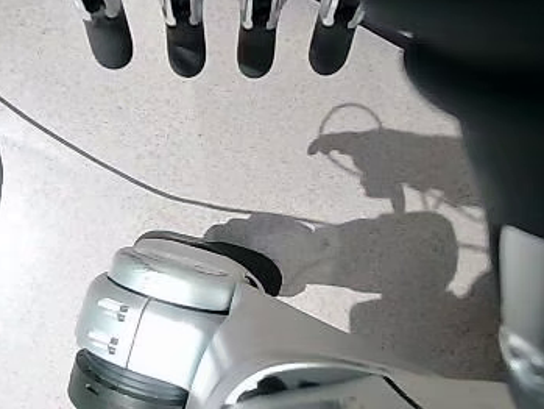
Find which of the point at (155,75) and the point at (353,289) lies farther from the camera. point at (353,289)
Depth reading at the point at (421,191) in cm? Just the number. 70.6
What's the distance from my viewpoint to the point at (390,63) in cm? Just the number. 70.7
